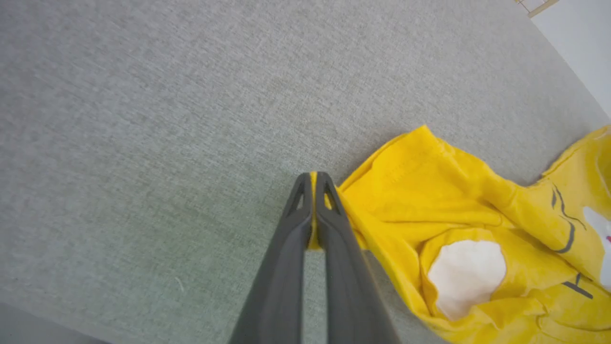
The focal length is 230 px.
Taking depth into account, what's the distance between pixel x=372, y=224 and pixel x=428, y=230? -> 1.8 inches
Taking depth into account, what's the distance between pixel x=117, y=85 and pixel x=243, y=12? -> 3.0 inches
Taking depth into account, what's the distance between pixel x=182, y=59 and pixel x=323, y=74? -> 3.0 inches
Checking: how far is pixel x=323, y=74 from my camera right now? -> 5.5 inches
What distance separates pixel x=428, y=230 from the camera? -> 5.7 inches
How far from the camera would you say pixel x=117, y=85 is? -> 4.1 inches
